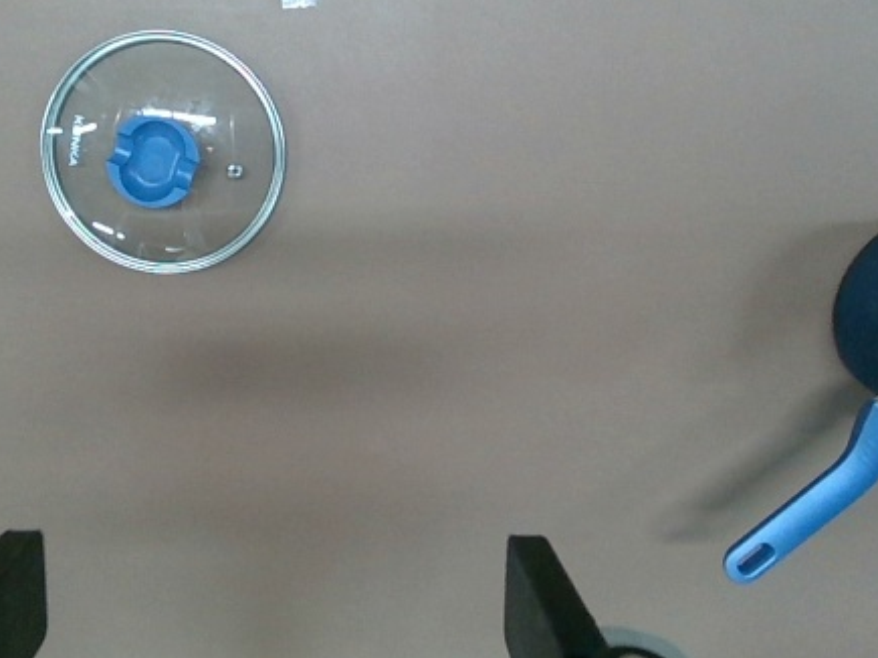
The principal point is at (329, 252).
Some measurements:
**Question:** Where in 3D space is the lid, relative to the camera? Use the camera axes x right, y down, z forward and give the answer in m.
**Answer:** (-0.113, -0.068, 0.532)

